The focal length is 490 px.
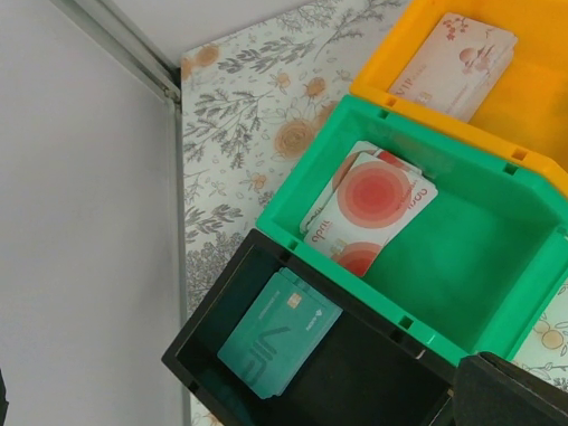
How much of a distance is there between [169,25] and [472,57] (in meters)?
0.305

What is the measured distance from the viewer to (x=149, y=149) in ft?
1.720

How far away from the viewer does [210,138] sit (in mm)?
494

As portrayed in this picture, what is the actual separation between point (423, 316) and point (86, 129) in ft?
1.079

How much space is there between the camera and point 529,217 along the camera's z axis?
13.62 inches

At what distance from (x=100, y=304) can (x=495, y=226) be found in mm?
317

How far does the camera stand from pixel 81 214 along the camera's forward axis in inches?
15.65

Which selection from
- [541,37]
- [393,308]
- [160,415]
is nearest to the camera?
[393,308]

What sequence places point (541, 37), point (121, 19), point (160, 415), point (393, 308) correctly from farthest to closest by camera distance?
point (121, 19), point (160, 415), point (541, 37), point (393, 308)

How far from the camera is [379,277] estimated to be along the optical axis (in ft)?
1.291

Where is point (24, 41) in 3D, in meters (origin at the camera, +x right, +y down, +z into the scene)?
(-0.217, -0.143, 0.375)

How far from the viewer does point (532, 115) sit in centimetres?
39.2

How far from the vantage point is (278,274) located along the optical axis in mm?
397

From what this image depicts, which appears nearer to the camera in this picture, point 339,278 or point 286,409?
point 339,278

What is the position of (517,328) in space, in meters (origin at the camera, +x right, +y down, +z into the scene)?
(0.145, 0.072, 0.325)

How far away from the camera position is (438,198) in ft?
1.299

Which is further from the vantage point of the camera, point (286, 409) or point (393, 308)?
point (286, 409)

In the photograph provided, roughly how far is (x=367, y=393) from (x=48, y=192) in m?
0.291

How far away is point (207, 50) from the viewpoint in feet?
1.749

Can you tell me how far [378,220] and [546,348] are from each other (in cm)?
13.5

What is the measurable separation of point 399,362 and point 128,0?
41.6 cm

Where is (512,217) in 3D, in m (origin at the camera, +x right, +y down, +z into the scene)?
(0.160, 0.003, 0.364)

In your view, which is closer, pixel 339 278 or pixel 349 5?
pixel 339 278
